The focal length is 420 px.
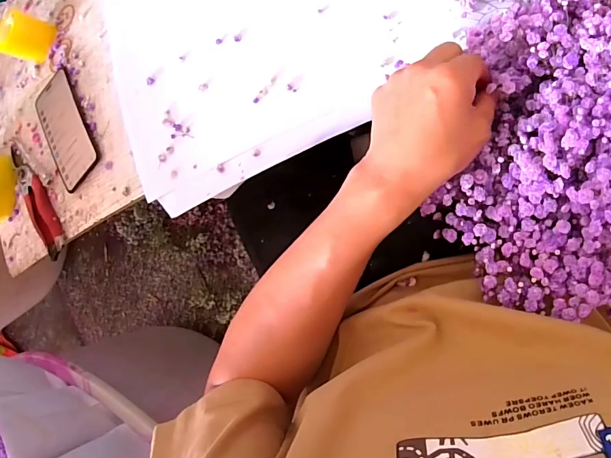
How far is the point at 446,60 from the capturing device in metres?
0.271

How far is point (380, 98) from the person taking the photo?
0.978ft

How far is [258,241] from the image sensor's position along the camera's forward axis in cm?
52.7

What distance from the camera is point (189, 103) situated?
0.452 metres

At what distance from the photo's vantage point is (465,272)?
34.6 centimetres

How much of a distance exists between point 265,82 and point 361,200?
0.210 metres

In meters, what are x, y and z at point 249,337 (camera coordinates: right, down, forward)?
(-0.047, 0.081, 0.317)

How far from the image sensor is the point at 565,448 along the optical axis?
0.555 ft

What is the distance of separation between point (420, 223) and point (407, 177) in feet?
0.368

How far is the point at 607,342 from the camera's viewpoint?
23.2 cm

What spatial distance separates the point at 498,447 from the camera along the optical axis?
18.8 cm

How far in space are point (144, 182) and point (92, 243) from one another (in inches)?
38.28

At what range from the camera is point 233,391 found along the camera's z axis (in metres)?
0.302

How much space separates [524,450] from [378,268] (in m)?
0.222

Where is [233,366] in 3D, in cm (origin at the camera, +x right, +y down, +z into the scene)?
(-6.2, 10.6, 31.9)

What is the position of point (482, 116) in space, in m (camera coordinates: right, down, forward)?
(0.124, -0.084, 0.277)
